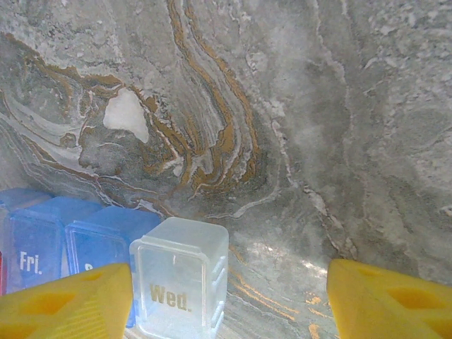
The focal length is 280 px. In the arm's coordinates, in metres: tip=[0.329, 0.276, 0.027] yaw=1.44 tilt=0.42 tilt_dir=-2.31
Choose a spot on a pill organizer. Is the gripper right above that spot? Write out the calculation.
Pill organizer: at (179, 259)
Spot straight below the gripper: (230, 274)
Gap right in the picture ≈ -0.012 m
Gap up in the picture ≈ 0.010 m
Picture right, in the arm's axes = (cos(yaw), sin(yaw)) = (cos(1.44), sin(1.44)) = (0.130, 0.991)
Picture up, in the arm's axes = (-sin(yaw), cos(yaw)) = (-0.991, 0.130)
Move = gap right * picture right + gap up * picture up = -0.012 * (0.130, 0.991) + 0.010 * (-0.991, 0.130) = (-0.011, -0.011) m
Target = tip + move = (0.329, 0.276) + (-0.011, -0.011) = (0.318, 0.265) m
Distance to move = sqrt((-0.011)^2 + (-0.011)^2) = 0.016 m
Lined up (within 0.02 m)? 0.016 < 0.02, so yes
